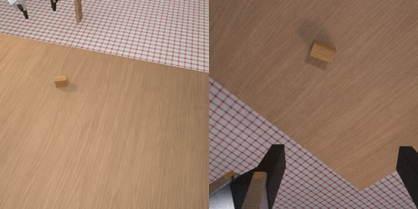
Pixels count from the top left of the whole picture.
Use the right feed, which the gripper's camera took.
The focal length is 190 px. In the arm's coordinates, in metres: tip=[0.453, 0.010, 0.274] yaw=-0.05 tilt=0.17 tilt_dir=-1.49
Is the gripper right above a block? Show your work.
Block: pixel (323, 51)
Going straight down, the gripper lands at: (328, 52)
Offset right in the picture: about -0.012 m
Offset up in the picture: about 0.003 m
Picture right, in the arm's axes = (cos(yaw), sin(yaw)) = (cos(-0.05), sin(-0.05)) = (0.999, -0.050)
Picture up, in the arm's axes = (-sin(yaw), cos(yaw)) = (0.050, 0.999)
Move = offset right * picture right + offset up * picture up = -0.012 * (0.999, -0.050) + 0.003 * (0.050, 0.999) = (-0.012, 0.004) m
New position = tip + move = (0.453, 0.010) + (-0.012, 0.004) = (0.441, 0.014) m
Distance to move = sqrt((-0.012)^2 + 0.004^2) = 0.013 m
Lined up (within 0.02 m)? 0.013 < 0.02, so yes
